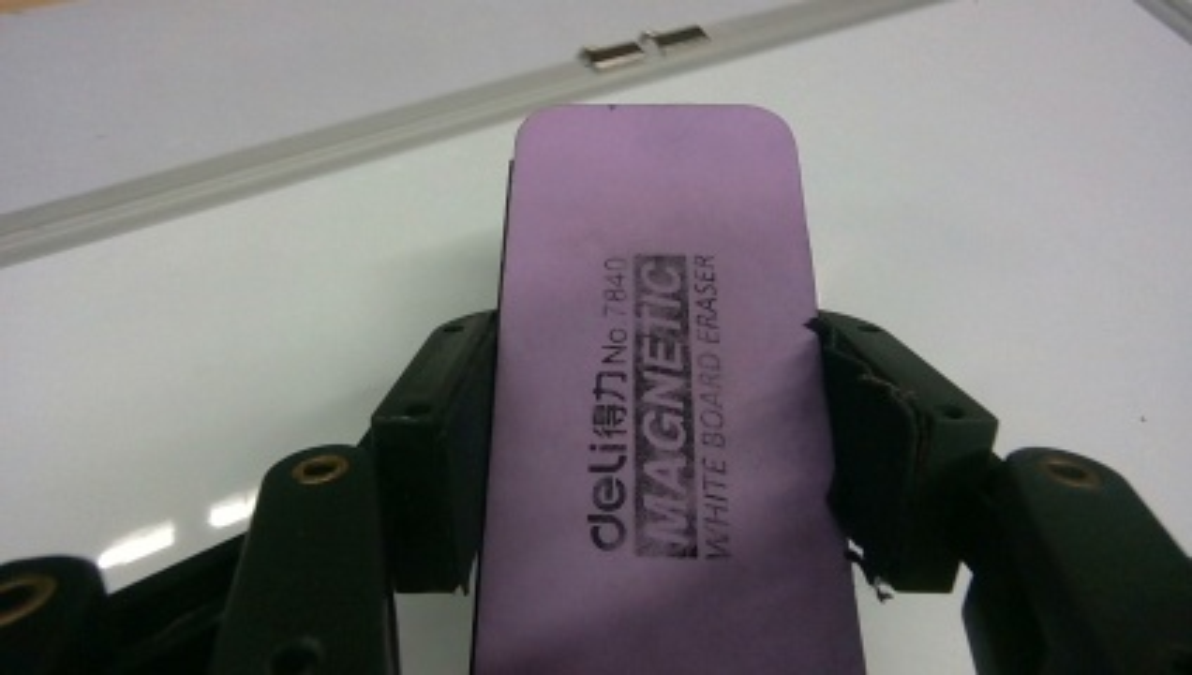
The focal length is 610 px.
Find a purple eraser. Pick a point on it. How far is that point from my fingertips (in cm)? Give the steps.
Where the fingertips would meet: at (648, 378), depth: about 11.4 cm
Purple eraser: at (664, 566), depth: about 7.6 cm
Forward = object depth - fingertip depth = 7.6 - 11.4 = -3.8 cm
Right of the fingertips: about -0.1 cm
Down from the fingertips: about 2.1 cm
Total distance = sqrt(forward^2 + right^2 + down^2) = sqrt((-3.8)^2 + (-0.1)^2 + 2.1^2) = 4.3 cm
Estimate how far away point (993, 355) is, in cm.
16.5
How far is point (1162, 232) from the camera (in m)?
0.189
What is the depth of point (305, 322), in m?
0.159
